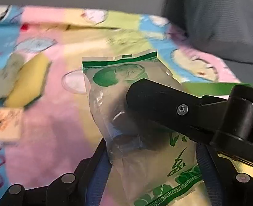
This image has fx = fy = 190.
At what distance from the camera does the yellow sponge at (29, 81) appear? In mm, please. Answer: Close to 235 mm.
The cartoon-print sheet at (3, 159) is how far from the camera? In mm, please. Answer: I'd estimate 200 mm.
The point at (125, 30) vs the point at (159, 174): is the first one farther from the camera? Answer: yes
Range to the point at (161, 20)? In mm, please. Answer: It's roughly 610 mm from the lens.
